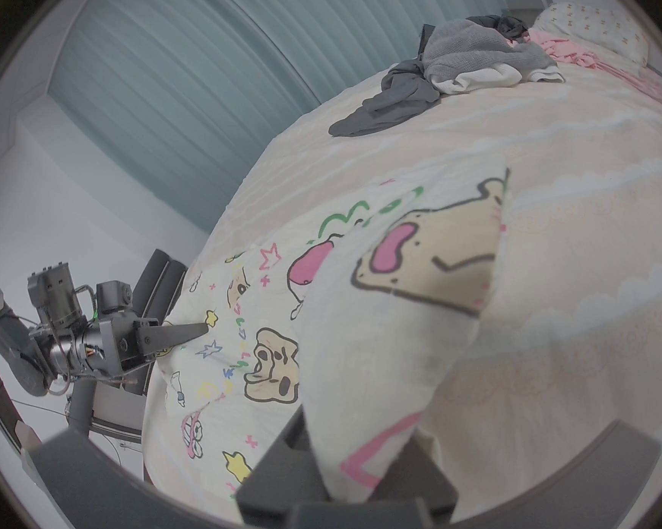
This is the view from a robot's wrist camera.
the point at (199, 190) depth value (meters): 1.6
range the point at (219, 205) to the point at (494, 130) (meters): 2.1
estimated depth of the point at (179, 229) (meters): 1.6
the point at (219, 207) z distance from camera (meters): 1.8
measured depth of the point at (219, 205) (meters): 1.7
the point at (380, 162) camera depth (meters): 0.2
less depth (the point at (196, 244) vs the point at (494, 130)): point at (494, 130)
